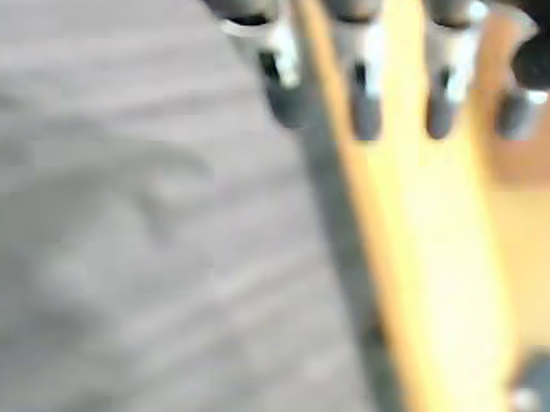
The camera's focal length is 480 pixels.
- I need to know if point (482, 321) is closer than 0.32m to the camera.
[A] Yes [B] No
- [B] No
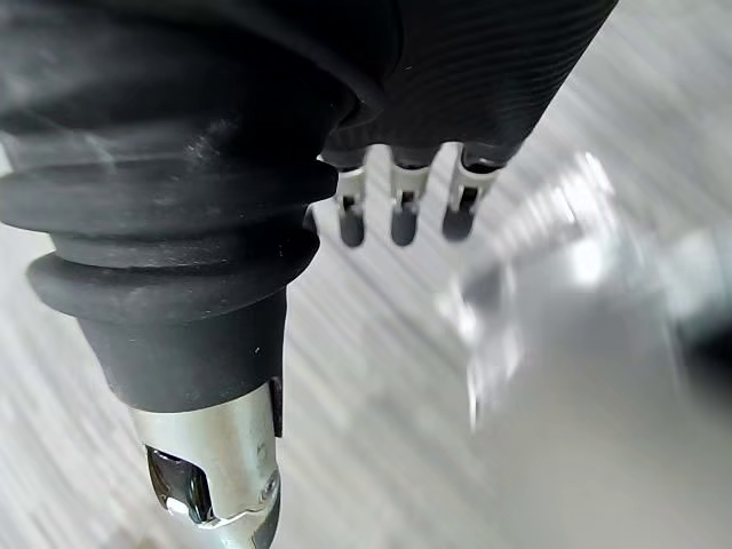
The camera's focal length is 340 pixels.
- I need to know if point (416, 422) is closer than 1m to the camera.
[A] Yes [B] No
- [A] Yes
